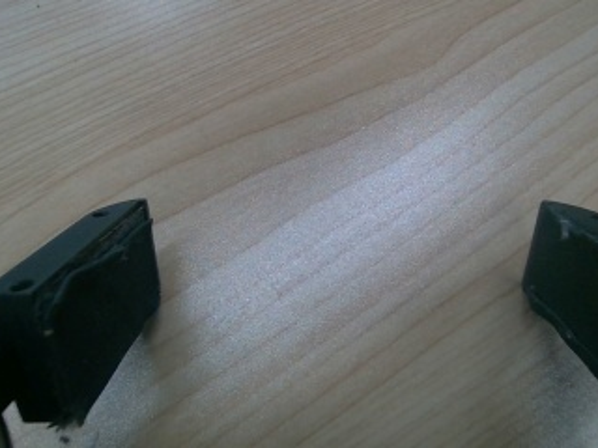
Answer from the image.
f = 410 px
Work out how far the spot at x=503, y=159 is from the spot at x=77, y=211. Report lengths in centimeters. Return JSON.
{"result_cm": 14.8}
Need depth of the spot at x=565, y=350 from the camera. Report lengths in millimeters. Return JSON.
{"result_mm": 119}
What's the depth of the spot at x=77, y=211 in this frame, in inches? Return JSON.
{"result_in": 5.5}
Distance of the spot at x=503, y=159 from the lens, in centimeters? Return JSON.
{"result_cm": 14.1}
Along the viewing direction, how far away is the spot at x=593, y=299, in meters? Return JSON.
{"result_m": 0.076}
